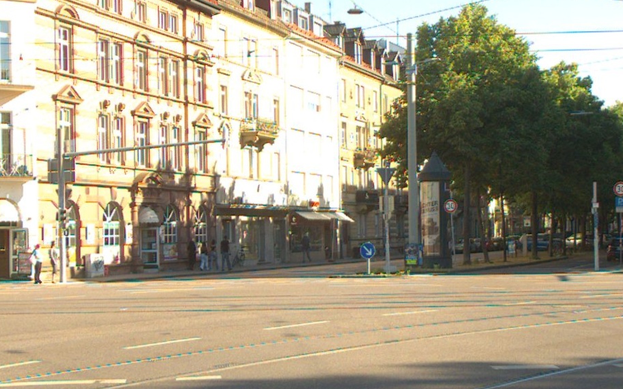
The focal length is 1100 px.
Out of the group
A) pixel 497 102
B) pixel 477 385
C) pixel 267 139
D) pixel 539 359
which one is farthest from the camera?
pixel 267 139

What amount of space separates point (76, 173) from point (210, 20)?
2044 centimetres

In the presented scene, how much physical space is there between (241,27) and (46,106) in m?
22.3

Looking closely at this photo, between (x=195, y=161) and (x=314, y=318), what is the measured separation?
45.3m

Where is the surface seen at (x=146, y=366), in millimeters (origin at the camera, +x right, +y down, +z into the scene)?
(-1866, 1855, 12407)

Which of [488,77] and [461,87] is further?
[488,77]

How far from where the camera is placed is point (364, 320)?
58.9 feet

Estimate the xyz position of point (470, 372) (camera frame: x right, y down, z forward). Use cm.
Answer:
(163, 174, 1126)

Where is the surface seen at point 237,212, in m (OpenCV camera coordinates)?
(-4.57, 1.08, 68.03)

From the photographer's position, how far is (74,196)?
5137cm

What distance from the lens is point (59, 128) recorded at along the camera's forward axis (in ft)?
165

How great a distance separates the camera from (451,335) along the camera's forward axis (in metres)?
15.3

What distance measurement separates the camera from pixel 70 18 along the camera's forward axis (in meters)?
51.1

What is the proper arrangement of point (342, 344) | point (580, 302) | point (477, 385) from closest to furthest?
point (477, 385) < point (342, 344) < point (580, 302)

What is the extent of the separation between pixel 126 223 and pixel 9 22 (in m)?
12.2

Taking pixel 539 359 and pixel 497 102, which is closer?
pixel 539 359

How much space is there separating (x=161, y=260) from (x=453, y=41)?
61.7ft

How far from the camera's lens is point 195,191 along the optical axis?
6282 centimetres

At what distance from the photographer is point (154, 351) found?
1420cm

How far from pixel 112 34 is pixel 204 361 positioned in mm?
44243

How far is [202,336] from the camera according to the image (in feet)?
52.0

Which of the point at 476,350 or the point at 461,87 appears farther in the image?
the point at 461,87

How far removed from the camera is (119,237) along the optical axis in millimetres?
56056
